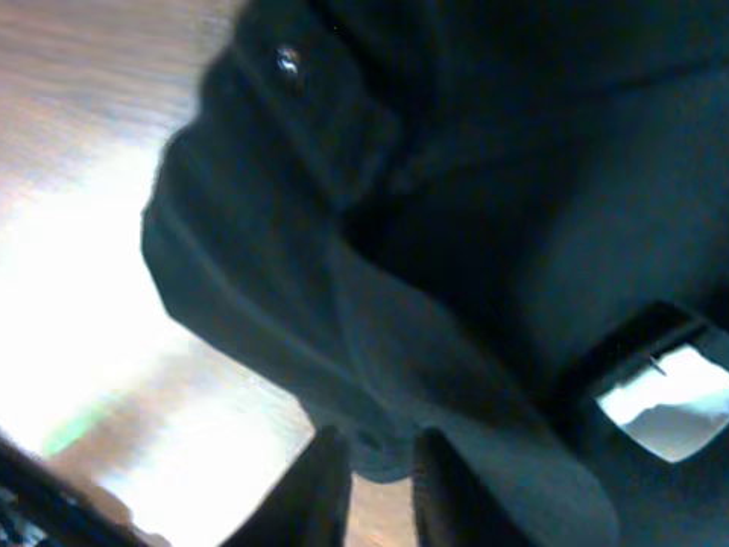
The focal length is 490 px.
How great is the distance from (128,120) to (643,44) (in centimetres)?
21.0

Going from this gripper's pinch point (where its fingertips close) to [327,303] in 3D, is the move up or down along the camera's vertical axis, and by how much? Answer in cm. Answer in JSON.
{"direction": "up", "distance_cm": 2.7}

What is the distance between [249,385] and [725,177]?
217mm

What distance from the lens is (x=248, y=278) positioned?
147 mm

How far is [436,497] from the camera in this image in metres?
0.066

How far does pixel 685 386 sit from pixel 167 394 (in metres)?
0.258

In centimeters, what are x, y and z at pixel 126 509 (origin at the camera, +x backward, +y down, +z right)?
(-36.0, 17.1, -17.2)

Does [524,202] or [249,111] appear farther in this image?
[249,111]

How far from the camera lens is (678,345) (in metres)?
0.126

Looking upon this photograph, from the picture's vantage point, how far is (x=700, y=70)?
10.1 centimetres

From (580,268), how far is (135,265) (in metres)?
0.223

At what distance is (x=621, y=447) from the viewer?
14.1 centimetres

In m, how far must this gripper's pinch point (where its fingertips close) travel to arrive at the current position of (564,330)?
0.064

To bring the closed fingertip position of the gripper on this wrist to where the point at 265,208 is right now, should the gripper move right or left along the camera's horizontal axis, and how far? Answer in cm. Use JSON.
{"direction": "left", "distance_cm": 3.0}

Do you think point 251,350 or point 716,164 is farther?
point 251,350

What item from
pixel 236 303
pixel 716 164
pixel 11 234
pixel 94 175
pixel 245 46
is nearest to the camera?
pixel 716 164

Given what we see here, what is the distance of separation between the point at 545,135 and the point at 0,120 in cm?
28.6

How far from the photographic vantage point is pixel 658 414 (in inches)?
5.31

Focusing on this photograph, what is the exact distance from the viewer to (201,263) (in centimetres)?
16.3

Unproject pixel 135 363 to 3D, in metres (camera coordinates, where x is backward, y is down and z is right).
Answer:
(-0.291, 0.053, -0.134)

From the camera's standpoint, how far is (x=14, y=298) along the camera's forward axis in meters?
0.324

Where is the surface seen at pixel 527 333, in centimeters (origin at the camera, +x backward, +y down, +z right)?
(-12.9, 1.6, 4.3)

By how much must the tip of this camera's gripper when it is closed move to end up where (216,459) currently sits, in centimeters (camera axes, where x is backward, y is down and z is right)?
(-19.5, 7.4, -8.9)

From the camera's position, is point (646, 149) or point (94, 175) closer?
point (646, 149)

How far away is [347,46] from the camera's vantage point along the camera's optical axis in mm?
113

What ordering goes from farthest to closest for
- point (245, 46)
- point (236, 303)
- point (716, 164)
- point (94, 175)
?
point (94, 175) > point (236, 303) > point (245, 46) > point (716, 164)

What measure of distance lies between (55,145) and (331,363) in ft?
0.677
